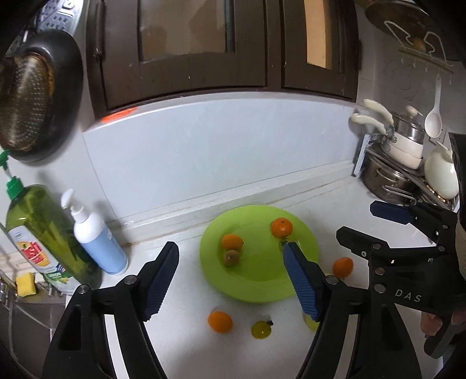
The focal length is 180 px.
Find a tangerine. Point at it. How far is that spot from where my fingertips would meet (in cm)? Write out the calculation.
Where the fingertips would meet: pixel (230, 244), depth ≈ 13.1 cm
Tangerine: pixel (281, 227), depth ≈ 32.5 cm
Ahead = object depth - fingertip depth = 32.5 - 13.1 = 19.4 cm
Right of the fingertips ≈ 9.6 cm
Down from the fingertips ≈ 2.1 cm
Total distance = √(ahead² + right² + down²) = √(19.4² + 9.6² + 2.1²) = 21.7 cm
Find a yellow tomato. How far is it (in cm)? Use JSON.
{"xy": [261, 330], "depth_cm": 19.1}
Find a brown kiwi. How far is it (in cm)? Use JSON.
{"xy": [231, 257], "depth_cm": 28.6}
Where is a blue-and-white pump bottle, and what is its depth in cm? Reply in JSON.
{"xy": [96, 238], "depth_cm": 21.2}
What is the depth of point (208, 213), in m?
0.377
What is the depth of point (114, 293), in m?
0.063
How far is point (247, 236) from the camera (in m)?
0.348
